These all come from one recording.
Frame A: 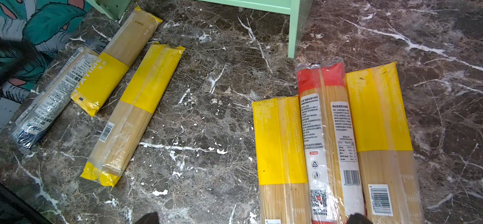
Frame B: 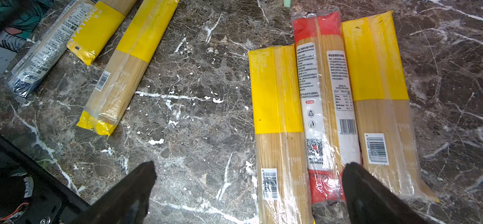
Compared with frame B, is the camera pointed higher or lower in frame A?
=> higher
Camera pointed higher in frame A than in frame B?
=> yes
